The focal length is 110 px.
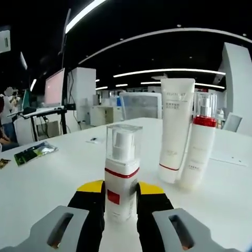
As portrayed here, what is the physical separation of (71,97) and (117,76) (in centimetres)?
248.6

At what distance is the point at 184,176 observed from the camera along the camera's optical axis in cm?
15.6

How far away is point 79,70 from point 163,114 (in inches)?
192.39

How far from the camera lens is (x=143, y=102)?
108.1 centimetres

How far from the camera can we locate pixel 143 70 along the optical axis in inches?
185.12

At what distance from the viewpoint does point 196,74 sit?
4.13 meters

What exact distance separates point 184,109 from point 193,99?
0.069 feet

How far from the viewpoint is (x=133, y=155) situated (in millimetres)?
94

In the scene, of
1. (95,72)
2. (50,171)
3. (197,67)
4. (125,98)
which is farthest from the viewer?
(95,72)

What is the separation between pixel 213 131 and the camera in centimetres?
12.2

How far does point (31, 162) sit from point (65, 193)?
0.565 ft

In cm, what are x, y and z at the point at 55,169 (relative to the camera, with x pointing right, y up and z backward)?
(-16.3, -10.0, -20.4)

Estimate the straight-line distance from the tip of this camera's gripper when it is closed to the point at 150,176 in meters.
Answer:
0.10

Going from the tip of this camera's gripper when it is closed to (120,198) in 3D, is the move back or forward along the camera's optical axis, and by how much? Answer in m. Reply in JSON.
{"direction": "back", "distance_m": 0.035}

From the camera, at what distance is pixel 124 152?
0.09 m

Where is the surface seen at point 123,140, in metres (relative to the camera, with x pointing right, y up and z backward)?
(-0.002, -0.012, -0.091)

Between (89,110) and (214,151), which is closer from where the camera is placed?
(214,151)

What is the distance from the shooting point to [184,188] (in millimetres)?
157

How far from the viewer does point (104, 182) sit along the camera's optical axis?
98 millimetres

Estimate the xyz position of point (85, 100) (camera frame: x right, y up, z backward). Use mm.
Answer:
(-1664, 1069, -4293)

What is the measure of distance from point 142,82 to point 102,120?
3.09 m

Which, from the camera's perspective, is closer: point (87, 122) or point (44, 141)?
point (44, 141)

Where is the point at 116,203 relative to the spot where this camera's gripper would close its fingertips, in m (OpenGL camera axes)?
(-0.013, -0.015, 0.033)

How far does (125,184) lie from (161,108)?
1044 mm

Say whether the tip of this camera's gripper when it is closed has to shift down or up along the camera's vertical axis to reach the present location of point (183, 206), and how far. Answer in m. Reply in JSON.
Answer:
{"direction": "down", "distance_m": 0.059}

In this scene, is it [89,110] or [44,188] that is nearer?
[44,188]

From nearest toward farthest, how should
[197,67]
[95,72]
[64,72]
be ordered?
[64,72] < [197,67] < [95,72]
